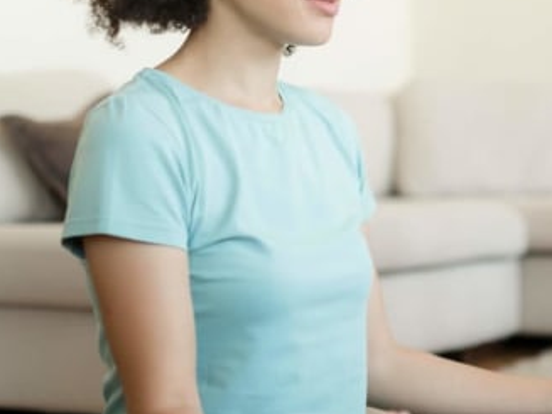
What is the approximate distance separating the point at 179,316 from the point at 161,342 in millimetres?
25

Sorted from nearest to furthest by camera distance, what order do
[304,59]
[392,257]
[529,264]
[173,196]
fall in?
[173,196]
[392,257]
[529,264]
[304,59]

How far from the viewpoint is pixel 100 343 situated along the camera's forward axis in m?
1.20

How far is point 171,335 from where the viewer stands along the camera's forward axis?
105 centimetres

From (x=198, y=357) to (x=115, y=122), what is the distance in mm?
183

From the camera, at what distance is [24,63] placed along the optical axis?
431 centimetres

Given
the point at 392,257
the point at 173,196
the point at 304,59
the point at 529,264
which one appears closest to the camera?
the point at 173,196

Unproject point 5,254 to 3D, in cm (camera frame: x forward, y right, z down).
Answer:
(317, -53, 9)

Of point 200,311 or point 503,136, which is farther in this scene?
point 503,136

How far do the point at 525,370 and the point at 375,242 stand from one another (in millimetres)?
553

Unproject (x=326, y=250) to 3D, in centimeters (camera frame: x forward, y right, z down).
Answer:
(118, 4, 3)

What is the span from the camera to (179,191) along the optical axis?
3.65 feet

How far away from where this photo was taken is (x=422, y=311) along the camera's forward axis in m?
3.59

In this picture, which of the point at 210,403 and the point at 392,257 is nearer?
the point at 210,403

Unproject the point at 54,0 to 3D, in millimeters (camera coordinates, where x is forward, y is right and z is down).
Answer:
(4397, -604, -568)

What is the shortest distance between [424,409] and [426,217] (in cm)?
230

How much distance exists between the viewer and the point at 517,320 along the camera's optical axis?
13.4 feet

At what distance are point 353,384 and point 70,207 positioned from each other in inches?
10.6

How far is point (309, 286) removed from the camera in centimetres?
116

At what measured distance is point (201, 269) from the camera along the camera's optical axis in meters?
1.13

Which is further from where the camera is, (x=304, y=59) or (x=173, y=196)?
(x=304, y=59)

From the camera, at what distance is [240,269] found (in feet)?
3.72

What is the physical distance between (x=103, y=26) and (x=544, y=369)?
2.49 m
